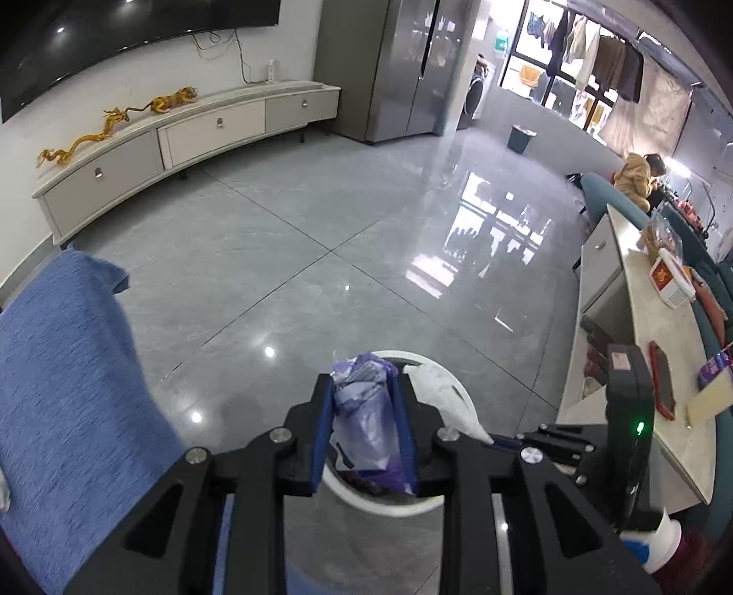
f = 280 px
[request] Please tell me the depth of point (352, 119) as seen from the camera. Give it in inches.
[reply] 61.0 inches
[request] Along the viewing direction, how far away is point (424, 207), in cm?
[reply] 122.6 centimetres
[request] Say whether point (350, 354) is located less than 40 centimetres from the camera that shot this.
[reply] no
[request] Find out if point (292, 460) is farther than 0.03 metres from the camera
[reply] yes
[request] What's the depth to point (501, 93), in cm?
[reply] 242.1 centimetres
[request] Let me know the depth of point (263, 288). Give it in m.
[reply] 0.797 metres
